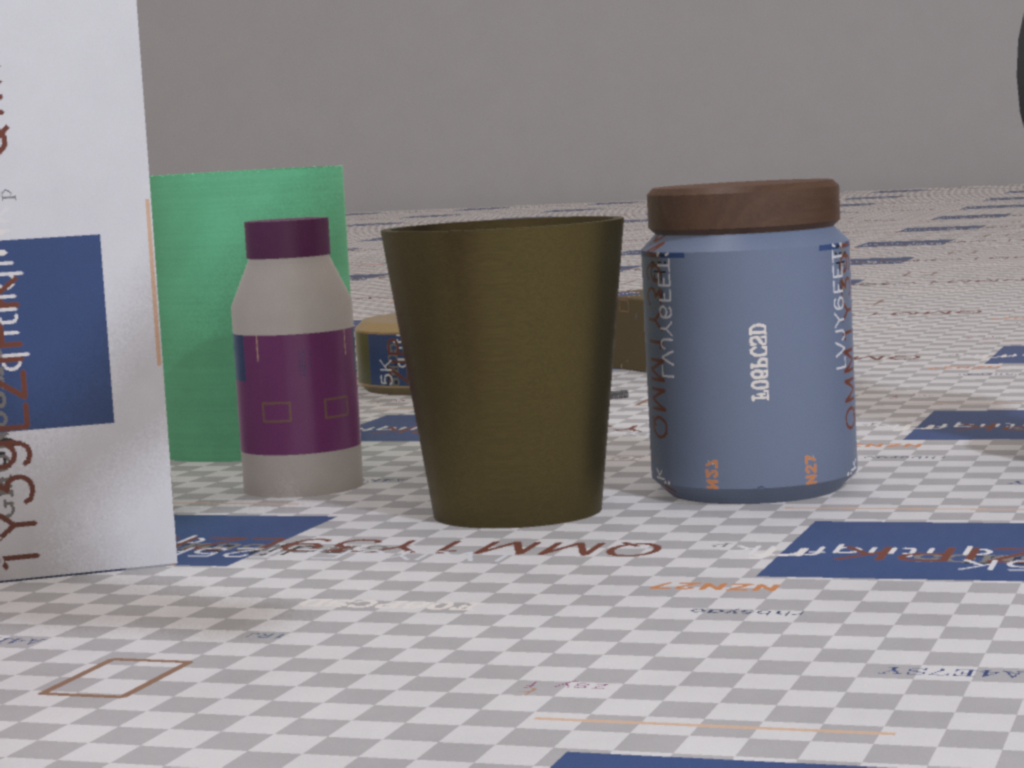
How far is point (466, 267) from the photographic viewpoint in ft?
2.117

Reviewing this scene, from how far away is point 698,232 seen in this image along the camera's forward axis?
676 millimetres

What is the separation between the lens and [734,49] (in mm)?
3656

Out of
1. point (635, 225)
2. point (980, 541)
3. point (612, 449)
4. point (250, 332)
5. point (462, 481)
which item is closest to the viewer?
point (980, 541)

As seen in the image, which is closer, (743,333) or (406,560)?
(406,560)

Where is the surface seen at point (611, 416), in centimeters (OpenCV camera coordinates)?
(4.3, 1.4, 91.2)

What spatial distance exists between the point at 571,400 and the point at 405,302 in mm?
60

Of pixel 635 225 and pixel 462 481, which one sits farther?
pixel 635 225

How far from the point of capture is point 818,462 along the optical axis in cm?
68.0

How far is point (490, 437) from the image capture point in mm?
657

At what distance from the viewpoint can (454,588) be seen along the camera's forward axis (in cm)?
57.9

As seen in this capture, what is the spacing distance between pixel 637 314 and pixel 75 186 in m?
0.495

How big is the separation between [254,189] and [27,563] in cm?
24.7

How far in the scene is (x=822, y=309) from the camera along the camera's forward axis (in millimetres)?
677

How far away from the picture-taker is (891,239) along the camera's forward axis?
2.125 metres

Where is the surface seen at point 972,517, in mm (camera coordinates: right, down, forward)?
(139, 40, 640)

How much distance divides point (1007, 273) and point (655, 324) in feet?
3.167
